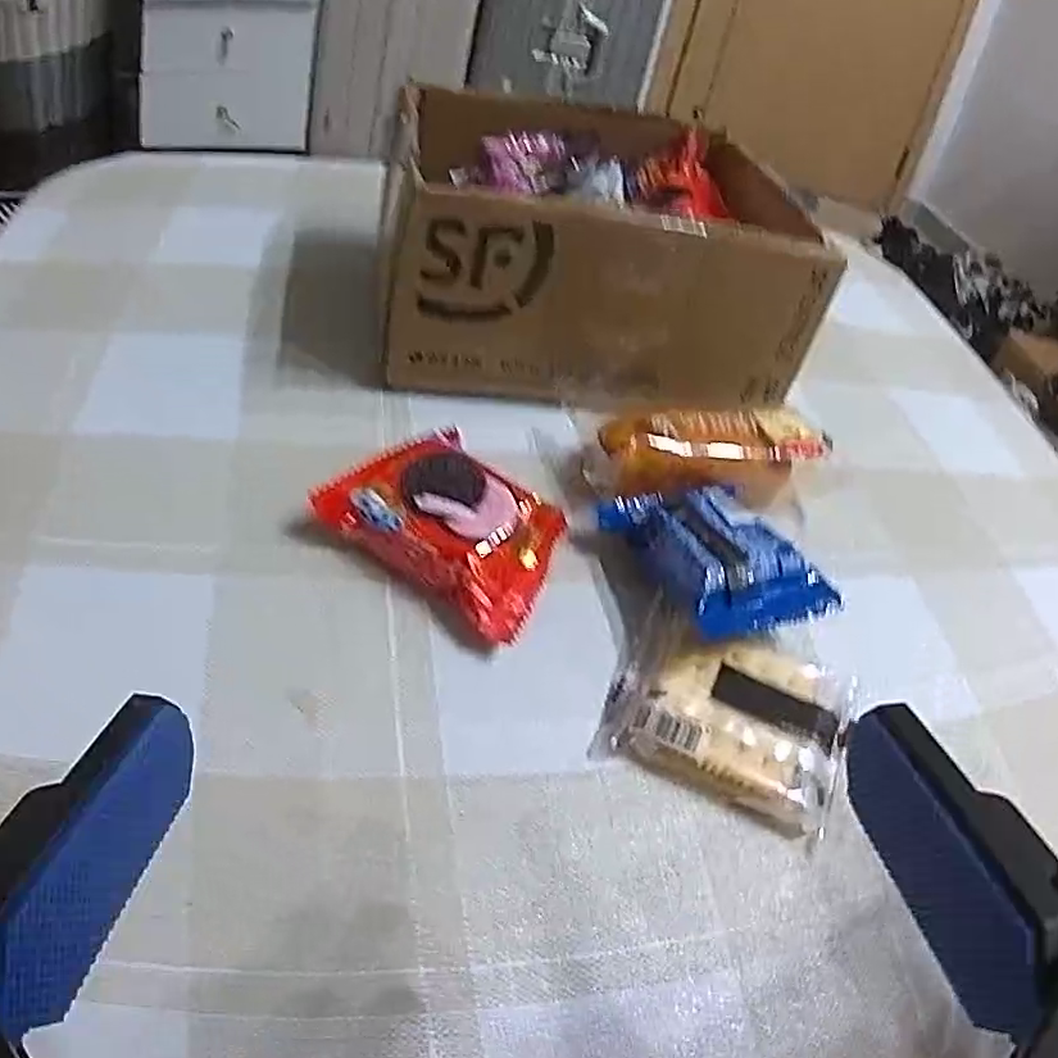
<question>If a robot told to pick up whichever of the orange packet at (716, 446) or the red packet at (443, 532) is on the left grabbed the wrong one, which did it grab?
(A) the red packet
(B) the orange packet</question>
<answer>B</answer>
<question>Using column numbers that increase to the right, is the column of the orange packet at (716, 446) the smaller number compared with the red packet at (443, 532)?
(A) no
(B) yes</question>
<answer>A</answer>
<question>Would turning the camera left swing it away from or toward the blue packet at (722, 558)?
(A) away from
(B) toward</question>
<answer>A</answer>
